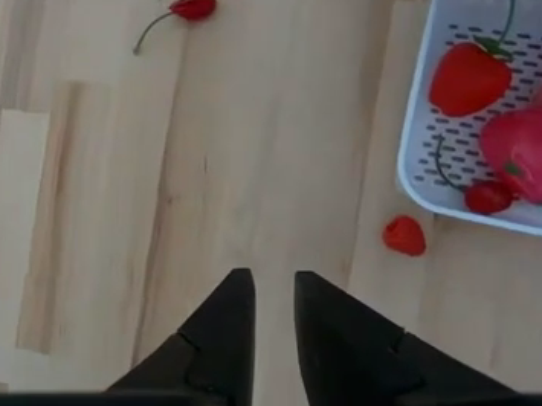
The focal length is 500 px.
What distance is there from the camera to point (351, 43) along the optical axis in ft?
1.11

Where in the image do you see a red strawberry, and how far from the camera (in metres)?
(469, 77), 0.299 metres

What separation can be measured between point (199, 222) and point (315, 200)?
81 millimetres

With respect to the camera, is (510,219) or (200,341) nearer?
(200,341)

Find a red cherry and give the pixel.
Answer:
(193, 8)

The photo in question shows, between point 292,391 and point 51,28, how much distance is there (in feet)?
1.04

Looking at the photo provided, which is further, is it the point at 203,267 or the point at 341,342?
the point at 203,267

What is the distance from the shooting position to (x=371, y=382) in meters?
0.06

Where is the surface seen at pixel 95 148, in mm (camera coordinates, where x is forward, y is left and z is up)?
(353, 129, 40)

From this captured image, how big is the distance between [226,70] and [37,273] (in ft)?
0.67

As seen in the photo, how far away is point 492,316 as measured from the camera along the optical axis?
12.69 inches

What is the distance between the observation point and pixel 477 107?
30.9cm

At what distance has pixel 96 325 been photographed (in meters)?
0.35

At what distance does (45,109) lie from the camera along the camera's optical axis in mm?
358

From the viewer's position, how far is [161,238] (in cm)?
34.5

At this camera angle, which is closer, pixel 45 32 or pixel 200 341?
pixel 200 341

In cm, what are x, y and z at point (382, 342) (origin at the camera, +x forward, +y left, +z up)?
(7.3, -1.6, -2.0)

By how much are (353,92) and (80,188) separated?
0.673 feet

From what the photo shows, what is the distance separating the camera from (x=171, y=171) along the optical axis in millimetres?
346
